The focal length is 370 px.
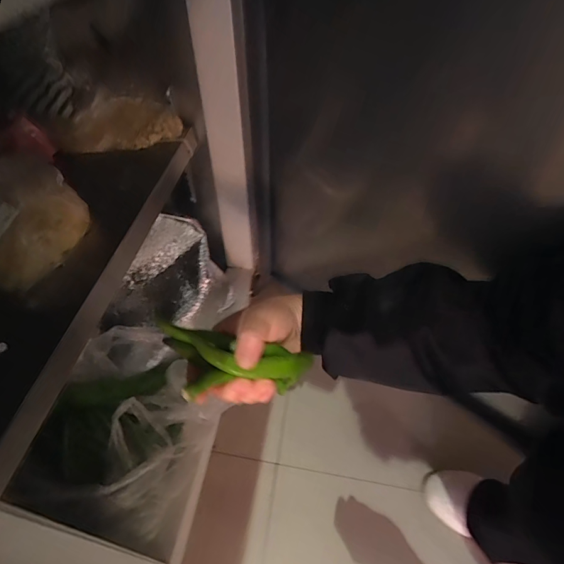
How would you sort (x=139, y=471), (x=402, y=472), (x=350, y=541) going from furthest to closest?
(x=402, y=472)
(x=350, y=541)
(x=139, y=471)

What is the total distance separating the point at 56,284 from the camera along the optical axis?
0.359m

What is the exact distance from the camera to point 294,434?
2.500 feet

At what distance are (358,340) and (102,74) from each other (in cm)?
48.0

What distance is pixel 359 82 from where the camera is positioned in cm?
53.2

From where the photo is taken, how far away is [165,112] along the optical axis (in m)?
0.505

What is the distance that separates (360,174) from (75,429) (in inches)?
26.49

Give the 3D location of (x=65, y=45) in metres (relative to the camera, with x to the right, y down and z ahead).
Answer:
(-0.279, -0.304, 0.460)

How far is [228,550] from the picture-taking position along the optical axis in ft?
2.154

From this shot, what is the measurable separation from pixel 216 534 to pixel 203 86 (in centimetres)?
73.0

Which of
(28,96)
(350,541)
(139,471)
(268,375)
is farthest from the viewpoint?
(350,541)

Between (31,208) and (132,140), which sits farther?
(132,140)

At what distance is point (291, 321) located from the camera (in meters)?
0.357

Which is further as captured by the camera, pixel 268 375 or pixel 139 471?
pixel 139 471

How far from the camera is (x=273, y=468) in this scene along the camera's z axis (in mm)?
731

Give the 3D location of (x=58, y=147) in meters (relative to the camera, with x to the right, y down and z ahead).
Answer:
(-0.294, -0.177, 0.471)

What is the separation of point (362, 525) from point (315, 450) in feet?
0.476

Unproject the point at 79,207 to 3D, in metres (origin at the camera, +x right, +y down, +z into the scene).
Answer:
(-0.210, -0.077, 0.374)

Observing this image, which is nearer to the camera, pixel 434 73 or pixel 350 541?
pixel 434 73

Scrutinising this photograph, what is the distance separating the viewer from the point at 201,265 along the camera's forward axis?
582 mm

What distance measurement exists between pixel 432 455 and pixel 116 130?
791 mm

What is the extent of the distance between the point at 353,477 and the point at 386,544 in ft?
0.371

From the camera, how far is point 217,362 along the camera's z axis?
12.33 inches
